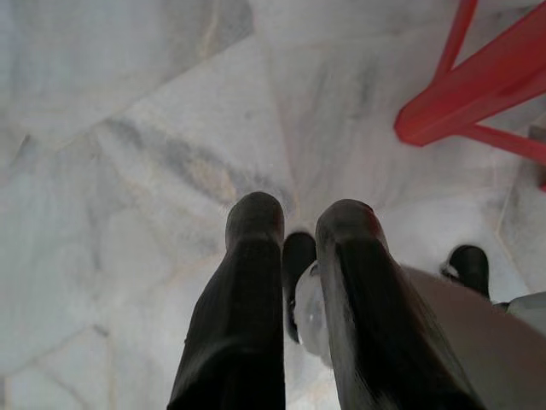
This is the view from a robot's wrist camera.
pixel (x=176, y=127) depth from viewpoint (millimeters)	634
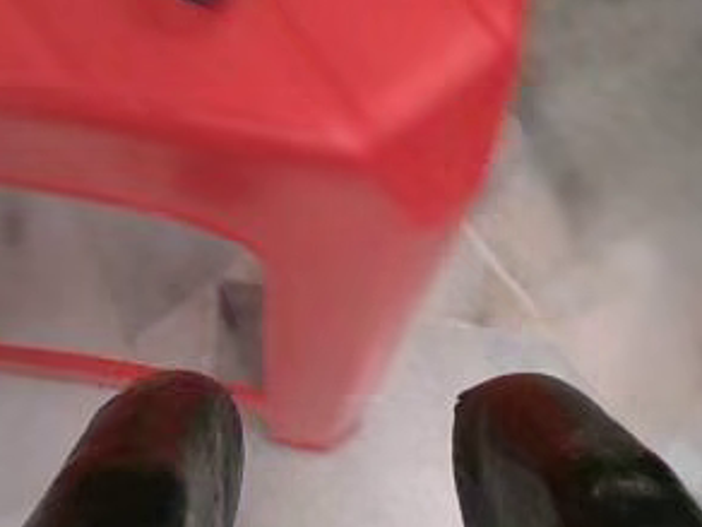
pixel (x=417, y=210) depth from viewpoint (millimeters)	271
